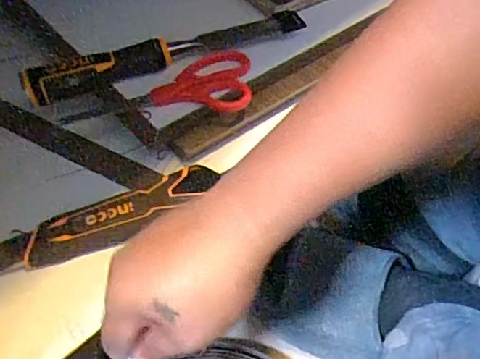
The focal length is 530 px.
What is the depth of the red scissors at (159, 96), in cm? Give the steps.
Edge pixels: (59, 118), (247, 105)
Actual span across the line of sight ≈ 17.1 cm
Span in pixels = √((247 − 59)² + (118 − 105)²) = 188 px
Distance from the camera = focal length × actual span / span in pixels = 530 × 17.1 / 188 = 48.2 cm
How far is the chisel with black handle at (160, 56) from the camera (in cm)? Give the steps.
Edge pixels: (25, 90), (305, 23)
Actual span across the line of sight ≈ 27.3 cm
Span in pixels = √((305 − 25)² + (90 − 23)²) = 288 px
Distance from the camera = focal length × actual span / span in pixels = 530 × 27.3 / 288 = 50.2 cm
